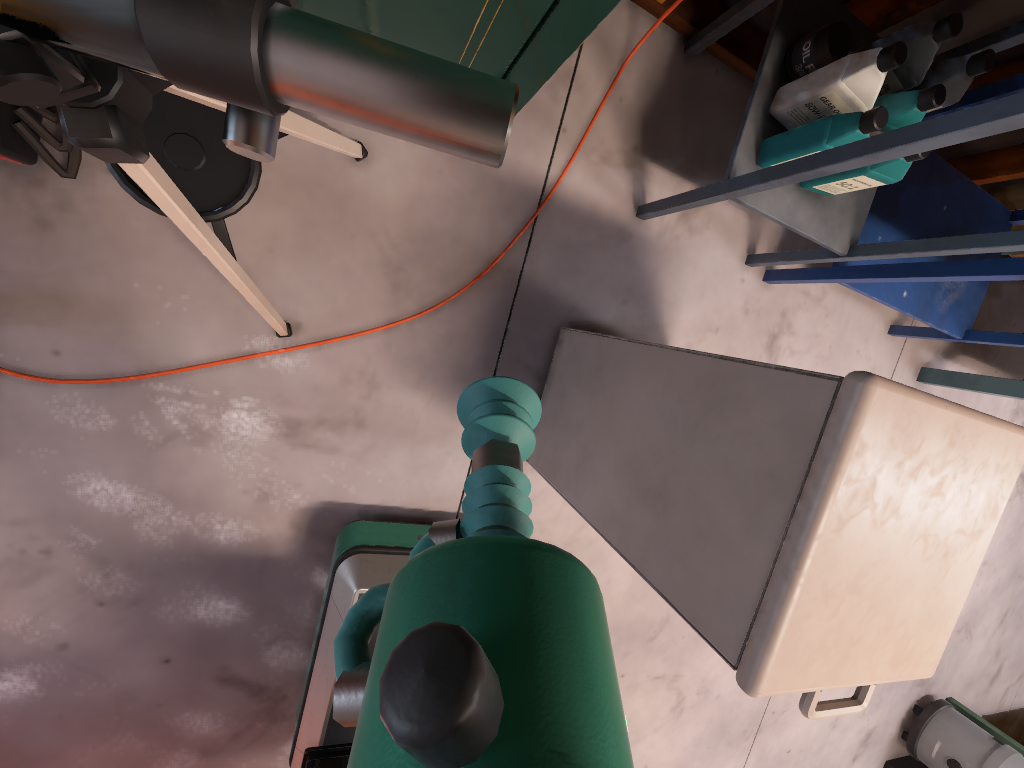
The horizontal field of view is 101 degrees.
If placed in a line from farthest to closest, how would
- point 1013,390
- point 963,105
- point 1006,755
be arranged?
point 1006,755 → point 1013,390 → point 963,105

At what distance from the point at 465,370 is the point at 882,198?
3.978 ft

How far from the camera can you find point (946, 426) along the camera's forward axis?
0.507m

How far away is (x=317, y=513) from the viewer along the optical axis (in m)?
1.019

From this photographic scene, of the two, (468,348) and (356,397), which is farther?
(468,348)

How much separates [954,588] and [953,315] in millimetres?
1207

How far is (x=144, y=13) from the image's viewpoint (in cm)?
18.3

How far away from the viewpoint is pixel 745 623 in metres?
0.522

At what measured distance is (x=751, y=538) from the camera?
21.13 inches

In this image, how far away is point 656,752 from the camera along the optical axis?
1643 mm

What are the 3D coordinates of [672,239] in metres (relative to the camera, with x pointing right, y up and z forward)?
(0.453, 0.408, 1.197)

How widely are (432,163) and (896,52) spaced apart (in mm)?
836

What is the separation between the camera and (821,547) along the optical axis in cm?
47.2

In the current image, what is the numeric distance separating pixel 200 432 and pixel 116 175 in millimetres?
603

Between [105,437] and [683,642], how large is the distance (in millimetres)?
1823

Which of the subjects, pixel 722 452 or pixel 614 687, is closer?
pixel 614 687

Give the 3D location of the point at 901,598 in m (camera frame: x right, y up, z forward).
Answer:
(0.510, -0.281, 0.554)

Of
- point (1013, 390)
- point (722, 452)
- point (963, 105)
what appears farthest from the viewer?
point (1013, 390)

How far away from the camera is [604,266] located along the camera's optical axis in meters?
1.142

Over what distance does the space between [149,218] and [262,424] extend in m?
0.445

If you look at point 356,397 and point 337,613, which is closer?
point 337,613

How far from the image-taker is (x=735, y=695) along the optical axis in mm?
1741

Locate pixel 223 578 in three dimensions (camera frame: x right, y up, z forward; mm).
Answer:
(-665, -448, 977)
